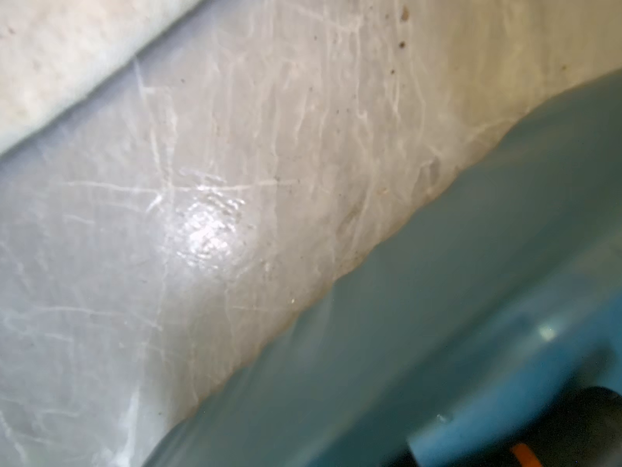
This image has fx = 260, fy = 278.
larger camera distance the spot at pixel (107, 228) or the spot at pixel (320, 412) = the spot at pixel (107, 228)
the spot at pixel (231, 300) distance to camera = 96 mm
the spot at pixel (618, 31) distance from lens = 61 mm
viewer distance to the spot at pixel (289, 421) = 79 mm
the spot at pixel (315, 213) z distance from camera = 84 mm
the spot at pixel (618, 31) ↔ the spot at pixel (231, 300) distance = 138 mm
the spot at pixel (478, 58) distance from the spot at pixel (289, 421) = 112 mm
